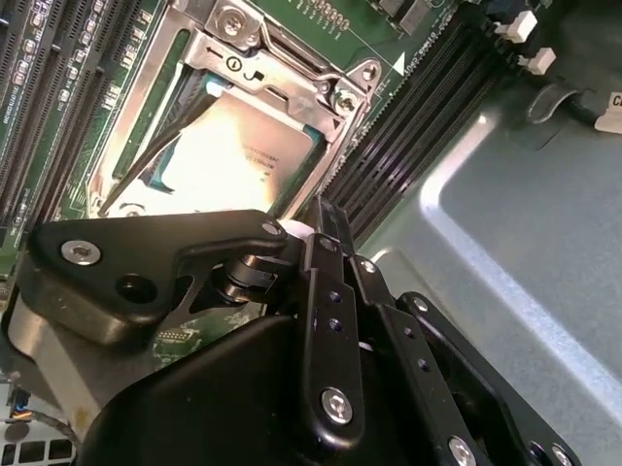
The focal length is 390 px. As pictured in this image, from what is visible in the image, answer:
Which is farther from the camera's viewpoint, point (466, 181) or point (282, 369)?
point (466, 181)

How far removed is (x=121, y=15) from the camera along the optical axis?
0.319ft

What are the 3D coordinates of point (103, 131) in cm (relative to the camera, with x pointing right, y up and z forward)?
(-6.2, 3.0, 11.3)

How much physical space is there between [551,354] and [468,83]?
0.349ft

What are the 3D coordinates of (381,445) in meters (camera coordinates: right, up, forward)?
(0.012, -0.037, 0.066)

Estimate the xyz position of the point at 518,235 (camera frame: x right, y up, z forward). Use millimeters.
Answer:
(83, -1, 152)

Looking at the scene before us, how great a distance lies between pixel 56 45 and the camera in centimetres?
9.6

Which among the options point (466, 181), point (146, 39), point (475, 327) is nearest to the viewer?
point (146, 39)

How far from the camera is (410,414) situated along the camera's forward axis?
0.070 m

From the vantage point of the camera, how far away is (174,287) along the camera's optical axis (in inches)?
2.89

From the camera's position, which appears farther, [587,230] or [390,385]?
[587,230]

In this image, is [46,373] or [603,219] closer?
[46,373]

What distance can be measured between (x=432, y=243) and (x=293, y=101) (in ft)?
0.304

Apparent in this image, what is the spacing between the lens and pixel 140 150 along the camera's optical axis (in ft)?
0.392

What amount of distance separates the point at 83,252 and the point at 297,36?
0.089 meters

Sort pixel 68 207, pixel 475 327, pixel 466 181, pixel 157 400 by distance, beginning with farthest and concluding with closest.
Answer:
1. pixel 466 181
2. pixel 475 327
3. pixel 68 207
4. pixel 157 400

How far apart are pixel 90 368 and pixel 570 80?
0.592ft

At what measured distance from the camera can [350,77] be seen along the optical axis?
0.434 feet

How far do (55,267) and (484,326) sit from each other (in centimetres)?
14.3

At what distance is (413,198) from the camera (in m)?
0.186

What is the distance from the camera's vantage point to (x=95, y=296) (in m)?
0.062

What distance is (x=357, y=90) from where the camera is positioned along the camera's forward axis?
0.440 ft

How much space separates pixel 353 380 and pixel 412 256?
0.119 metres
